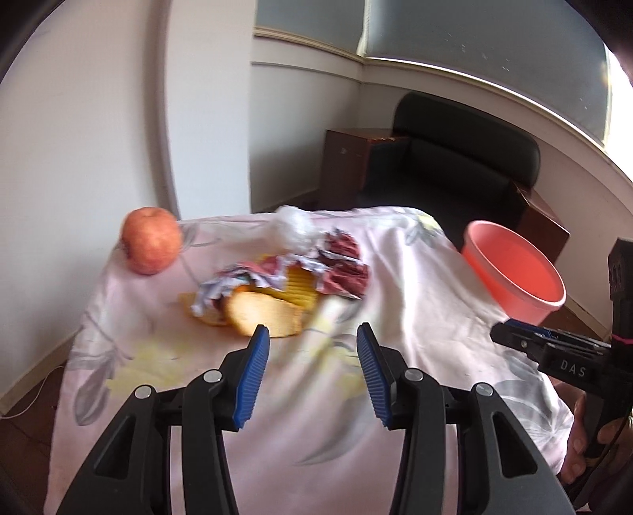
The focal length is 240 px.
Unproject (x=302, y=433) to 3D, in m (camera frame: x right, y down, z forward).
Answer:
(-0.009, 0.119, 0.147)

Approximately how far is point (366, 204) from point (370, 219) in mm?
454

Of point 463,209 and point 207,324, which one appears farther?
point 463,209

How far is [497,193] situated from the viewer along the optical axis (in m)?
0.83

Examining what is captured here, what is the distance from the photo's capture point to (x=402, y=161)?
40.75 inches

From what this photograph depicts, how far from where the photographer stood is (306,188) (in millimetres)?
1425

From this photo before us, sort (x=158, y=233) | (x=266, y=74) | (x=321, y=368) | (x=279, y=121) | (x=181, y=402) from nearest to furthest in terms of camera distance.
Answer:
(x=181, y=402) < (x=321, y=368) < (x=158, y=233) < (x=266, y=74) < (x=279, y=121)

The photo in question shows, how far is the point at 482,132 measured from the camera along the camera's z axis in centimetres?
82.2

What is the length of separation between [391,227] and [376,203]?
452mm

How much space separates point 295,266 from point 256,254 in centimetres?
7.3

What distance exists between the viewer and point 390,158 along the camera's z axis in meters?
0.91

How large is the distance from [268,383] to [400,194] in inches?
33.34

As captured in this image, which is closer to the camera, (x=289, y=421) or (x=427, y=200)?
(x=289, y=421)

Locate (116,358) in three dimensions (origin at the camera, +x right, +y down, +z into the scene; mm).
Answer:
(-187, 85, 161)

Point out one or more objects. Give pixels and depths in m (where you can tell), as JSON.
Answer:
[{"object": "brown cabinet", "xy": [348, 159], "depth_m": 0.785}, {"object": "clear plastic wad", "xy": [293, 228]}, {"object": "orange peel", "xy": [265, 313], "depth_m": 0.212}, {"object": "black armchair", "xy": [455, 166], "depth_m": 0.930}, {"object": "cloth-covered table", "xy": [415, 277], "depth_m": 0.291}, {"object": "red apple", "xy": [150, 246], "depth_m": 0.223}]

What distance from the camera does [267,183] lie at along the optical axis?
46.14 inches

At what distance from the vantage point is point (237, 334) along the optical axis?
0.21 metres

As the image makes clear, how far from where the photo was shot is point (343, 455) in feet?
0.44
